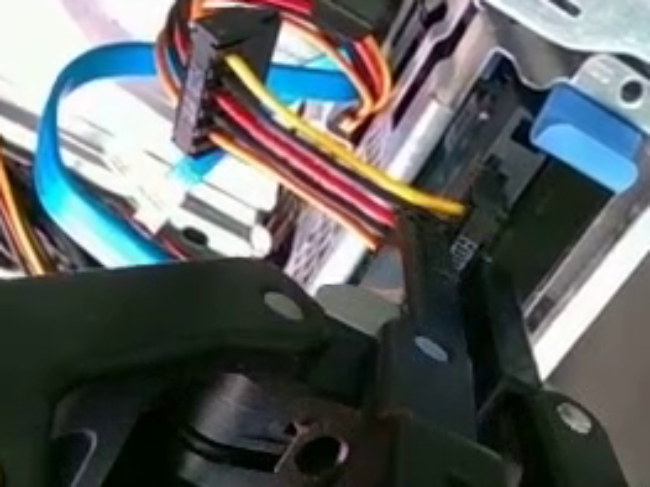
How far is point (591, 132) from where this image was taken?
144mm

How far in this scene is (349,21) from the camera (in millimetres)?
132

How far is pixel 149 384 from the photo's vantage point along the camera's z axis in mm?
98

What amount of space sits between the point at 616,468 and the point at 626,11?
2.33 inches

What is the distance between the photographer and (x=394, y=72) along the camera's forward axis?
0.732 feet

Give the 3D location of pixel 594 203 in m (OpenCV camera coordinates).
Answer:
(0.044, -0.006, 0.159)

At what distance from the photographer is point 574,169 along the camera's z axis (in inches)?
6.16

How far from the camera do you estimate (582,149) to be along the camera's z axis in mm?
145

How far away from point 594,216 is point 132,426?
0.288 feet

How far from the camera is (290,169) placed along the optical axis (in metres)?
0.164

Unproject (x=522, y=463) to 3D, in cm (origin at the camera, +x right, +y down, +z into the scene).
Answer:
(2.5, 2.7, 11.9)

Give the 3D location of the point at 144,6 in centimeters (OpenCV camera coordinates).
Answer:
(-5.3, -7.0, 30.3)

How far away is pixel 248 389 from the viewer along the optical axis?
109mm

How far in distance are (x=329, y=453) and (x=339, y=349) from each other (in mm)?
14

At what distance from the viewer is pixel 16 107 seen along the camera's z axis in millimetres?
317

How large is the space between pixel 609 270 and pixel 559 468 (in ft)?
0.189

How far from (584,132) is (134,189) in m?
0.156

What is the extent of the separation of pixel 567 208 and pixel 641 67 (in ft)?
0.086
